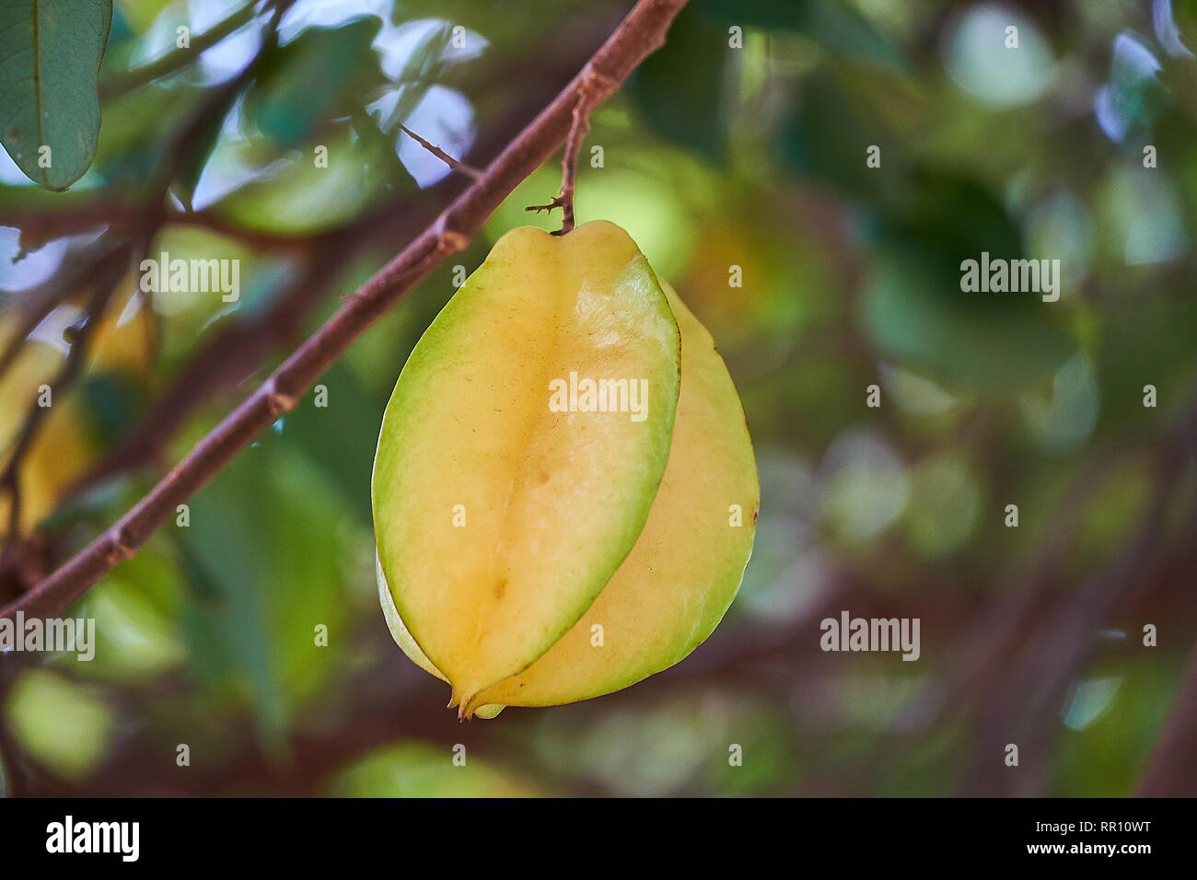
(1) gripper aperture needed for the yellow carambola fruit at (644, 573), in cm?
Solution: Approximately 7.8 centimetres.
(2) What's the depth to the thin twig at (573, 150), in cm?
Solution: Approximately 33.4 centimetres.
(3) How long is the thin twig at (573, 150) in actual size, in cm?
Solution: Approximately 3.4 centimetres.
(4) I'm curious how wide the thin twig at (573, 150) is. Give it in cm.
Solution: Approximately 0.3 centimetres.
